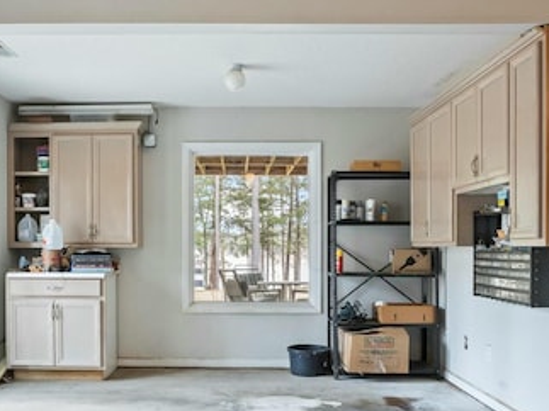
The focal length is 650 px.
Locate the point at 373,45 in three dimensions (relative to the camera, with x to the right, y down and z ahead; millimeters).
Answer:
(611, -1023, 4335)

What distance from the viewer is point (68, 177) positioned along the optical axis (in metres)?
5.70

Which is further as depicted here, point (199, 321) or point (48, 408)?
point (199, 321)

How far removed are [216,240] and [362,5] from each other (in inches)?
137

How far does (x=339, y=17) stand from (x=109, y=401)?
3079mm

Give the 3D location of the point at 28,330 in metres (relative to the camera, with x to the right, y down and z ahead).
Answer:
(-2.09, 1.06, 5.21)

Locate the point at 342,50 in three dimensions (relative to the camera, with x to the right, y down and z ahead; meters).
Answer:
(0.43, -1.02, 4.43)

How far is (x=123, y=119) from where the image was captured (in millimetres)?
5968

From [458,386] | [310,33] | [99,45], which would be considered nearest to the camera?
[310,33]

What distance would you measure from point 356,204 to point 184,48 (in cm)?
251

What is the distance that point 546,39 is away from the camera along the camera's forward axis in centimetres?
349

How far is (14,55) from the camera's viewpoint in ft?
13.9

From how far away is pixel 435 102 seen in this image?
5133 millimetres

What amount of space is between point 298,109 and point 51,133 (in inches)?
90.8

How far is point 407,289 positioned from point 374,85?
1.97 metres

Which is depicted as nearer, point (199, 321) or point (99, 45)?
point (99, 45)

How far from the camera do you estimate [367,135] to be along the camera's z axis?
631 centimetres

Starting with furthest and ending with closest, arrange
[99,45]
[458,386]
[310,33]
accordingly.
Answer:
1. [458,386]
2. [99,45]
3. [310,33]

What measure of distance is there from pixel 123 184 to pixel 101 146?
399 millimetres

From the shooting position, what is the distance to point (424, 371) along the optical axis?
5805 millimetres

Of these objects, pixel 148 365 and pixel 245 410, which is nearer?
pixel 245 410

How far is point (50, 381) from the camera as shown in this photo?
5.20 metres

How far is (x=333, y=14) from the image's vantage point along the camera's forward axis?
3.29 meters
